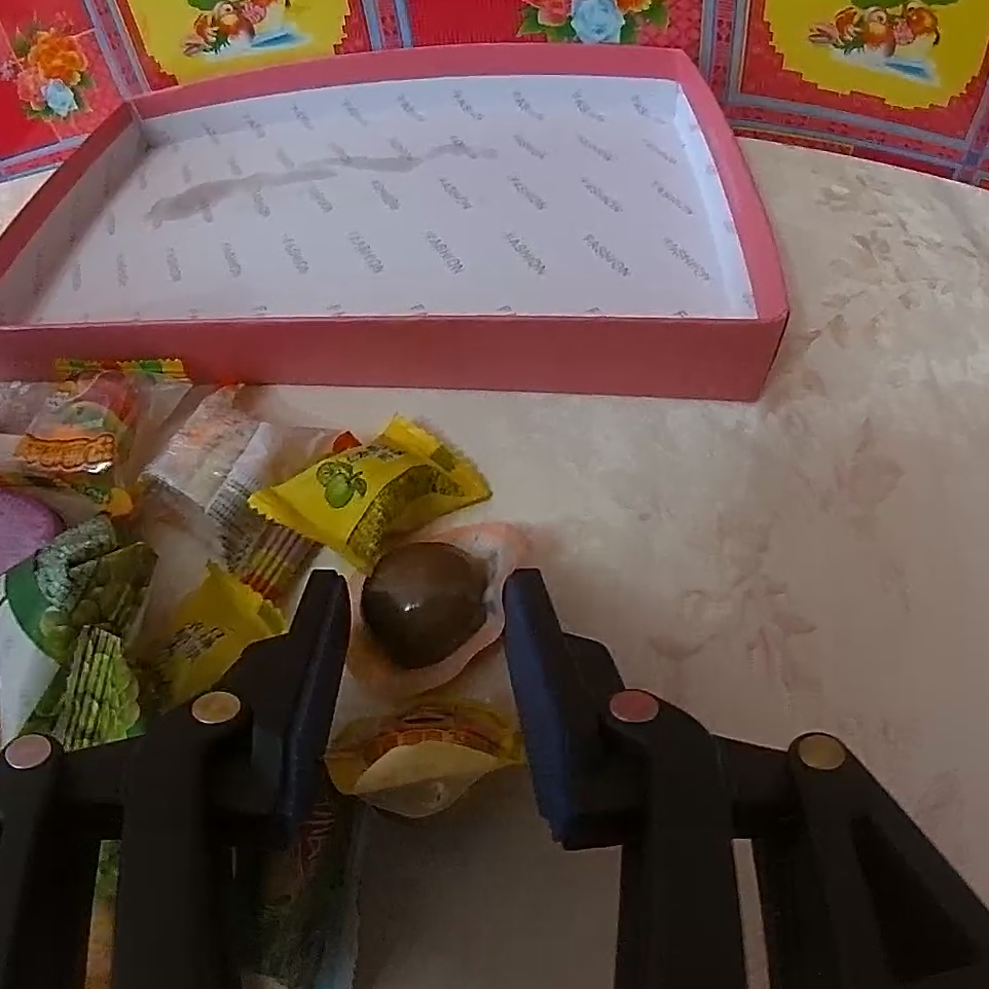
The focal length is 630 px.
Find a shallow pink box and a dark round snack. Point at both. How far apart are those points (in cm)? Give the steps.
Shallow pink box: at (550, 219), depth ~ 20.9 cm
Dark round snack: at (425, 590), depth ~ 11.9 cm
Difference across the image ~ 11.2 cm
Depth difference = 20.9 - 11.9 = 9.0 cm
Distance = sqrt(difference across the image**2 + depth difference**2) = sqrt(11.2**2 + 9.0**2) = 14.4 cm
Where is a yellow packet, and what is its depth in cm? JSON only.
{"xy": [396, 483], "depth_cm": 13.7}
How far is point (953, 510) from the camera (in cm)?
12.3
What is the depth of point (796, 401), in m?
0.154
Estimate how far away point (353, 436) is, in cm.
16.1
